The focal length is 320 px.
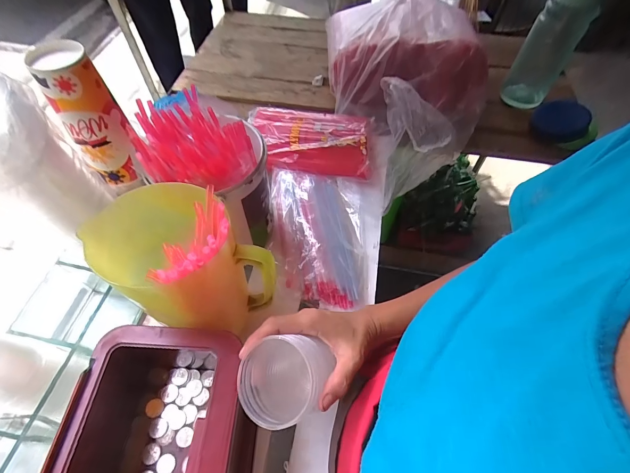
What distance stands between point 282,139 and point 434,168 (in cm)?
34.3

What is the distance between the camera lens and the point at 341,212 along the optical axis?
0.643m

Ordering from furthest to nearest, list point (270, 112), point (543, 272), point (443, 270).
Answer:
1. point (443, 270)
2. point (270, 112)
3. point (543, 272)

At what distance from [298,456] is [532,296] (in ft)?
1.303

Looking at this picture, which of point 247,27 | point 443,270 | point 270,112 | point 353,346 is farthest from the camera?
point 443,270

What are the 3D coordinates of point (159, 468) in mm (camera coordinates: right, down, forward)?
(-190, 283, 397)

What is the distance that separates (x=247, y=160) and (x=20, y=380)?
37.9 centimetres

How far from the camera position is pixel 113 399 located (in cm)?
42.7

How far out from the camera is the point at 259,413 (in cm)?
30.2

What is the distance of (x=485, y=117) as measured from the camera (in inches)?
30.54

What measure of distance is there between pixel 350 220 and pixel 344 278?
0.145 meters

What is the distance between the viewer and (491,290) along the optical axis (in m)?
0.213

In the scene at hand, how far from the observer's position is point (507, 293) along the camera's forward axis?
0.198 m

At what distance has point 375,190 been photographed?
0.682 meters

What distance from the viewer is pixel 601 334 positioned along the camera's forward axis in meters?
0.133

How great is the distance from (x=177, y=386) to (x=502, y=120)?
89.0 cm

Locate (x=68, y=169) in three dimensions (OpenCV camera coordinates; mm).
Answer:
(-271, -74, 356)

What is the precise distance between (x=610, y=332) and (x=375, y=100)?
0.744m

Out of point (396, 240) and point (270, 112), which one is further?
point (396, 240)

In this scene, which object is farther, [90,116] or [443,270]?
[443,270]

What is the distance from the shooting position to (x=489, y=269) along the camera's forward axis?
0.228 meters

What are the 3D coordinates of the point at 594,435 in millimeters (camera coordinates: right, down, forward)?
(103, 73, 119)

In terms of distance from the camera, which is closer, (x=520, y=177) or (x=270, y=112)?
(x=270, y=112)
